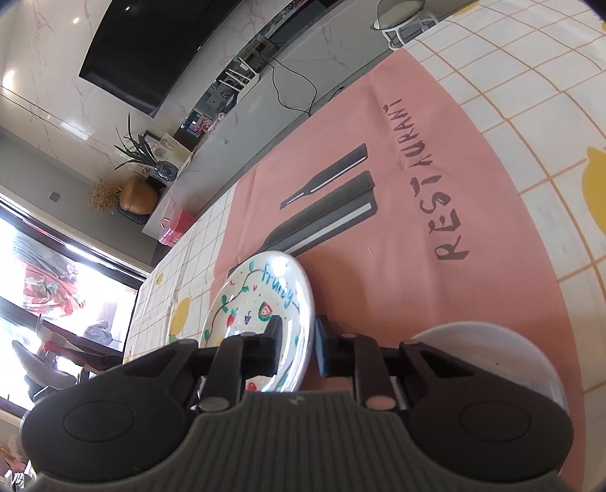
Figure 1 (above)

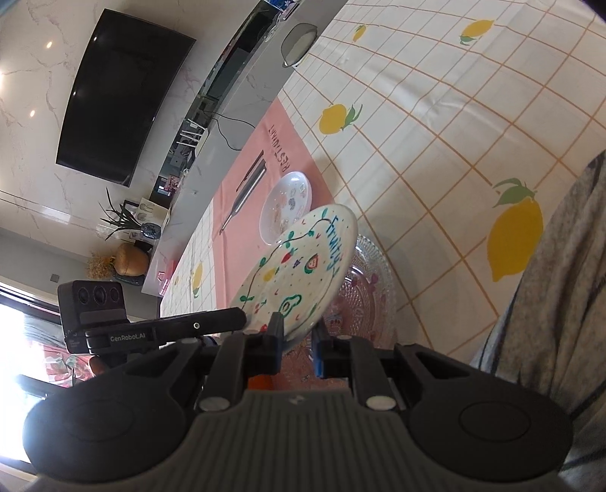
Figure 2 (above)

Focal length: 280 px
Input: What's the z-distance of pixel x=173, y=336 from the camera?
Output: 7.6in
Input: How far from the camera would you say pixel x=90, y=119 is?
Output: 54.4in
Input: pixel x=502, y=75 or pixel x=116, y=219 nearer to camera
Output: pixel x=502, y=75
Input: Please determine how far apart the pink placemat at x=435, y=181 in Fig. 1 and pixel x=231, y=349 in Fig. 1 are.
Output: 5.5in
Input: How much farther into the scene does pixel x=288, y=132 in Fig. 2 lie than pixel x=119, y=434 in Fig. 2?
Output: 15.5in
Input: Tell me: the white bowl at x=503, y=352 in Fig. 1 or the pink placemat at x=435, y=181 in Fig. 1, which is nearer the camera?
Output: the white bowl
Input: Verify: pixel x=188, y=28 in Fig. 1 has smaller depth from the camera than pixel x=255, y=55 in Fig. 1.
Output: yes
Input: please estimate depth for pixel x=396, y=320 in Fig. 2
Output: 7.8in
